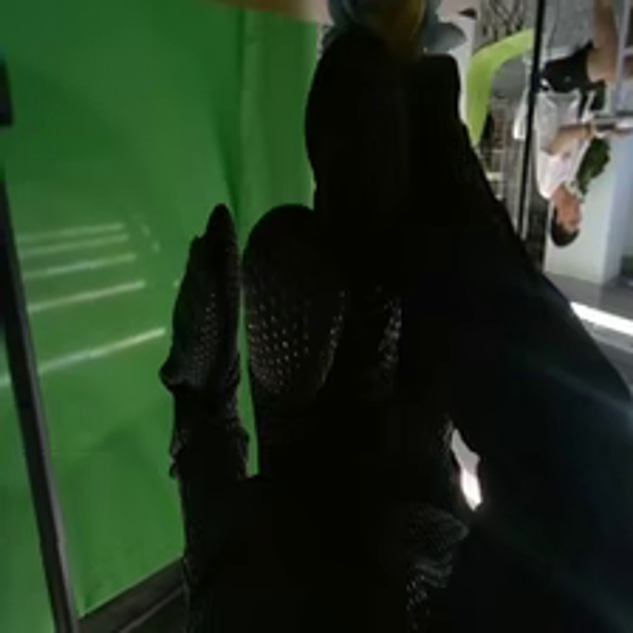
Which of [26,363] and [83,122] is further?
[83,122]

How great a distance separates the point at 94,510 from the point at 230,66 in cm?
103.5

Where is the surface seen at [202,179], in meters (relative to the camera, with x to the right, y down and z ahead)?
(-0.430, -0.277, 1.163)

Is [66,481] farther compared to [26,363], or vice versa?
[66,481]

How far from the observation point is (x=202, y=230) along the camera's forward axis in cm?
118.6

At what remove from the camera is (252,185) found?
4.092ft

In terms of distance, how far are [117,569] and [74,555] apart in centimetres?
14.3

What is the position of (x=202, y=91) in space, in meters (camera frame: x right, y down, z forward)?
(-0.421, -0.449, 1.139)

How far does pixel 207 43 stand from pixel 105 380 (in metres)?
0.758

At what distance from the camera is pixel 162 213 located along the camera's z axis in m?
1.120

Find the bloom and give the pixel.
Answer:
(397, 18)

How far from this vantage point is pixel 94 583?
1.170 meters

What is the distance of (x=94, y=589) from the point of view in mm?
1173

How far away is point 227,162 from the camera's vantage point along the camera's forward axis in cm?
120.3

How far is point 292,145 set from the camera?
131.2 centimetres

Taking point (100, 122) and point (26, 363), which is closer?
point (26, 363)

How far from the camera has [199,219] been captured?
1.193 m

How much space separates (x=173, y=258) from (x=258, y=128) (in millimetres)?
422
